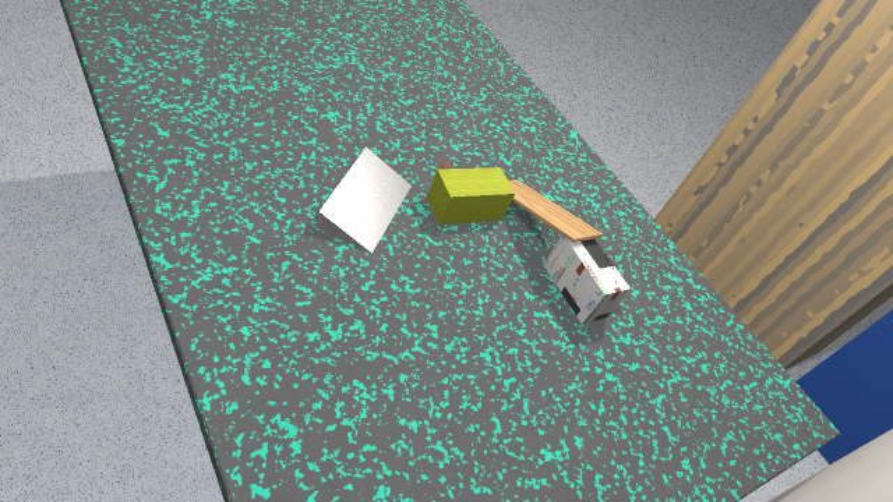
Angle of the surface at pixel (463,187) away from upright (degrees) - 90 degrees
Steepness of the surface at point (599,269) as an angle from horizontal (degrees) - 1 degree
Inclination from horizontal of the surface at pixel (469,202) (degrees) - 88 degrees
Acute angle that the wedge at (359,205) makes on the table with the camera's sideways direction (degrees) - 72 degrees
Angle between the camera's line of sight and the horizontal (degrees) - 45 degrees
